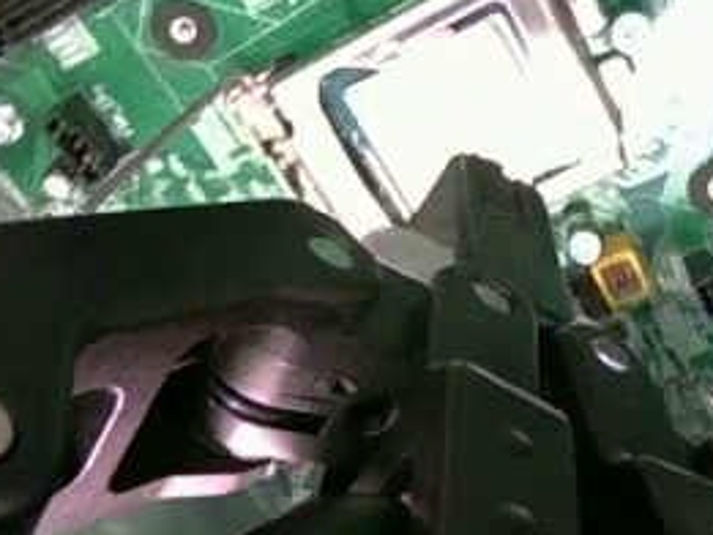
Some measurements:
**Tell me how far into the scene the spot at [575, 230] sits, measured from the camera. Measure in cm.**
About 20.9 centimetres.

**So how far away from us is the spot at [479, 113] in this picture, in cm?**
About 20.0 centimetres.

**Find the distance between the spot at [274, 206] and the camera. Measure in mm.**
About 116 millimetres.

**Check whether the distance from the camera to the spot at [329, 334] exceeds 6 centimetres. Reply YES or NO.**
YES.

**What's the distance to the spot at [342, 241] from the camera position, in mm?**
About 118 millimetres.

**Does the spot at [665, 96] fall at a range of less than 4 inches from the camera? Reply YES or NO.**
NO.

